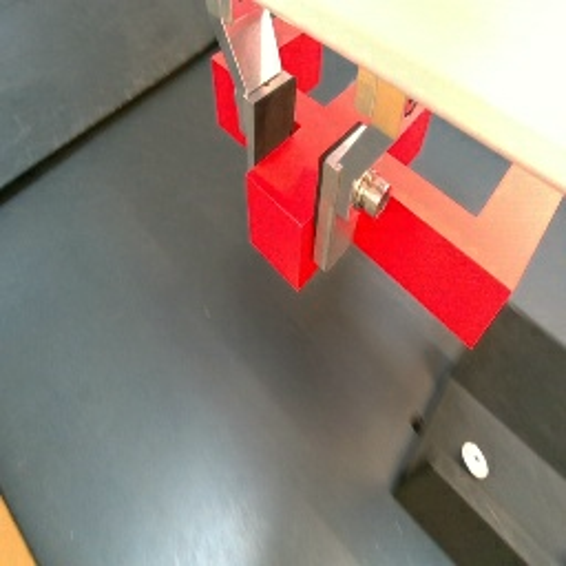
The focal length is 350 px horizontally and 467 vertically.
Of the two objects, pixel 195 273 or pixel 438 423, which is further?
pixel 195 273

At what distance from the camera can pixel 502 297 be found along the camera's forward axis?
0.128 meters

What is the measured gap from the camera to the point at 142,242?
0.226 meters

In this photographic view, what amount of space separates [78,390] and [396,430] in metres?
0.169

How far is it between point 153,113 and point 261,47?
172mm

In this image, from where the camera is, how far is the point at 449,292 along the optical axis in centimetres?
14.3

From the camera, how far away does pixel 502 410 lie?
6.83 inches

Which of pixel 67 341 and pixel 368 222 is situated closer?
pixel 368 222

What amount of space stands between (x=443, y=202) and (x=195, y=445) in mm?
143

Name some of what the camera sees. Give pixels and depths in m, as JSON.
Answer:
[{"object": "fixture", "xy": [498, 454], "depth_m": 0.168}]

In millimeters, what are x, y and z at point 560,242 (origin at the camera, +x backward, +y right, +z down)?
(-235, 195, -22)

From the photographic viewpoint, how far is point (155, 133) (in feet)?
0.885

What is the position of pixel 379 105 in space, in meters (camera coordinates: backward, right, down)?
(-0.108, 0.032, -0.042)

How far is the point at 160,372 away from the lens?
0.189 metres

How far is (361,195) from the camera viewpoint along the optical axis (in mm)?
126

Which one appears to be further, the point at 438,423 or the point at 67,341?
the point at 67,341

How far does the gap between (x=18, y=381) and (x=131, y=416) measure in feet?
0.214

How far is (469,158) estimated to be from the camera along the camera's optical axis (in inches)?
10.56
